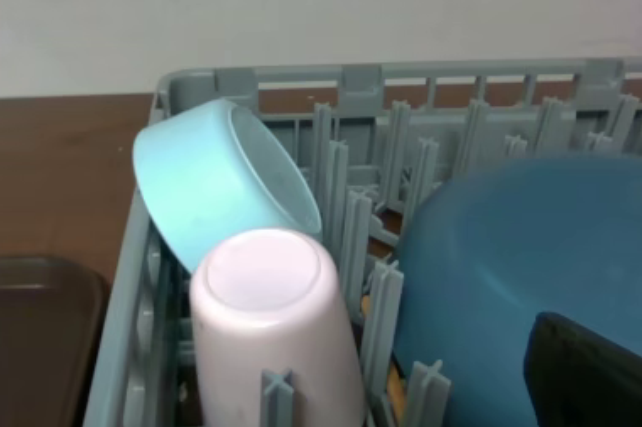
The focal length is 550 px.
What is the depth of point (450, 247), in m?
0.240
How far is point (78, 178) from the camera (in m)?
0.464
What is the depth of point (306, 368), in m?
0.198
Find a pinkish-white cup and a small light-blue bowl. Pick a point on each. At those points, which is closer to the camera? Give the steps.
Pinkish-white cup: pixel (269, 309), depth ≈ 19.5 cm
Small light-blue bowl: pixel (223, 188), depth ≈ 25.0 cm
Comparison: 19.5 < 25.0
Closer to the camera: pinkish-white cup
